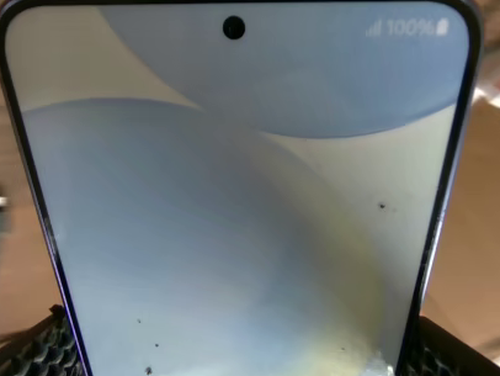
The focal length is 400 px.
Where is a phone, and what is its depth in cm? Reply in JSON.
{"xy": [240, 116], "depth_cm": 6.5}
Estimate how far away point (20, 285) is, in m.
0.255
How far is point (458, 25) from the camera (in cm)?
5.8
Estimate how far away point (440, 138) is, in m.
0.066
